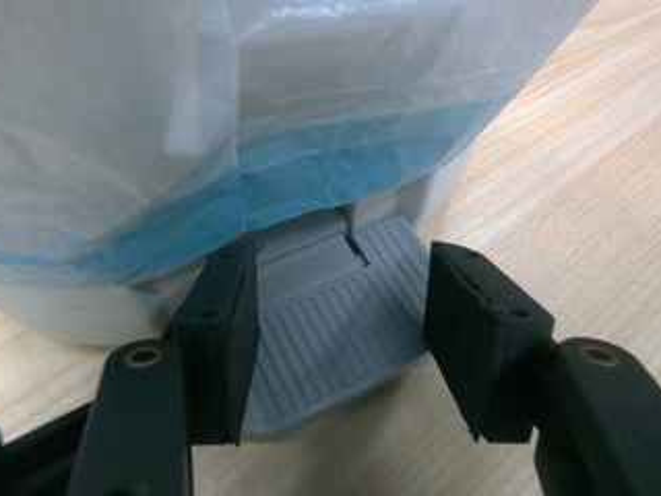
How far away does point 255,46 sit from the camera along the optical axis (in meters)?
0.060

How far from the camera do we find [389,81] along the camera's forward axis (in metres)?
0.073

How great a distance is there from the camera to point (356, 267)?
10.5cm

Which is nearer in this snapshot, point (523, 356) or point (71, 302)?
point (523, 356)

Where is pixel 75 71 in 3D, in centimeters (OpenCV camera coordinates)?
(-2.9, -2.0, 4.9)

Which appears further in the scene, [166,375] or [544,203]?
[544,203]

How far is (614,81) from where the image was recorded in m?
0.213

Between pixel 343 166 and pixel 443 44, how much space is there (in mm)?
33

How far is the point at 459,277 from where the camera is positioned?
3.25 inches

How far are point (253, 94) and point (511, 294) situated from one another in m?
0.053

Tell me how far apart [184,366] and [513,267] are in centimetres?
11.0

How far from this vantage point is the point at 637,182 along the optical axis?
0.555ft

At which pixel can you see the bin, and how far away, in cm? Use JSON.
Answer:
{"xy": [56, 311], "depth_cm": 9.7}

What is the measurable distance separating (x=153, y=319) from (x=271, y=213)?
3.4 centimetres

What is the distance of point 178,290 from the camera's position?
9.3 centimetres

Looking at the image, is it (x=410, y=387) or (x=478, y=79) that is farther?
(x=410, y=387)

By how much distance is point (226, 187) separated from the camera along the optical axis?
0.281 feet

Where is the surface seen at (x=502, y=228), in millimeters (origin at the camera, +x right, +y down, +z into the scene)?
(58, -7, 153)
